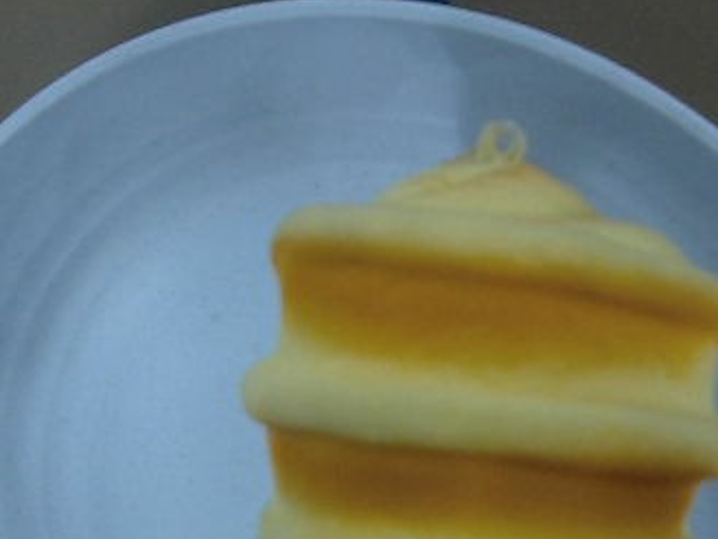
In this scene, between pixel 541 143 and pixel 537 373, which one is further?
pixel 541 143

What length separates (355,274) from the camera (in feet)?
0.39

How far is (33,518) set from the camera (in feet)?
0.72

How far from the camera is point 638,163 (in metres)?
0.17

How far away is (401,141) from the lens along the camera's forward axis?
0.609 ft

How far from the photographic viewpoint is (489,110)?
17.6 cm

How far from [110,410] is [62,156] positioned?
2.29 inches

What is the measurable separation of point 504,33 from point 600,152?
0.094 feet

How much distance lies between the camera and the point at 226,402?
0.21 m

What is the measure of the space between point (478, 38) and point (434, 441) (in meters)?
0.07

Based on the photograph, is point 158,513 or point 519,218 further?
point 158,513

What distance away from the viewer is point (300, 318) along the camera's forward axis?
123 mm

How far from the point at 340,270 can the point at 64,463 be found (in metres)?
0.12

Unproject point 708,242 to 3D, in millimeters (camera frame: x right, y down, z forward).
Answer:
(60, -5, 173)

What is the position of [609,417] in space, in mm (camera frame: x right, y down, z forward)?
(28, 17, 113)

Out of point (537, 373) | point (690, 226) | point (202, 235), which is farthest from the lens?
point (202, 235)

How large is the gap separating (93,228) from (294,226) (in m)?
0.09

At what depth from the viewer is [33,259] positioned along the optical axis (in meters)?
0.20

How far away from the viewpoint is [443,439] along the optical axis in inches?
4.41

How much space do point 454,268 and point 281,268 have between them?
2.3 centimetres

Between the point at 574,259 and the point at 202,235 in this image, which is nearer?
the point at 574,259

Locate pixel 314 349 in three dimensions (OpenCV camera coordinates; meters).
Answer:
(-0.005, 0.010, 0.121)

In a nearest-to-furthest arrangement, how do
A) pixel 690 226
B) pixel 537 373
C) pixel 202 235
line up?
pixel 537 373 < pixel 690 226 < pixel 202 235
